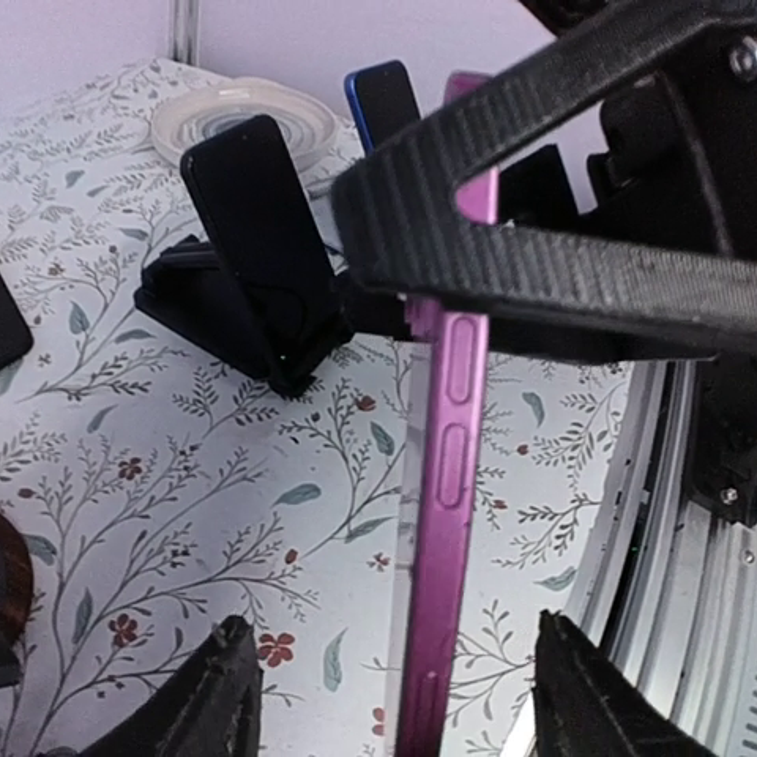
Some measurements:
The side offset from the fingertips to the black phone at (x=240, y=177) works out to 8 cm left.
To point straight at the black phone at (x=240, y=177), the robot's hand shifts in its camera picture up.
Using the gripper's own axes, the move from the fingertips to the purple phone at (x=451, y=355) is 1 cm right, 6 cm up and 0 cm forward.
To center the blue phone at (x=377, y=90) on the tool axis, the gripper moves 1 cm left and 12 cm up.
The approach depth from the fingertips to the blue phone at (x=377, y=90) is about 31 cm.
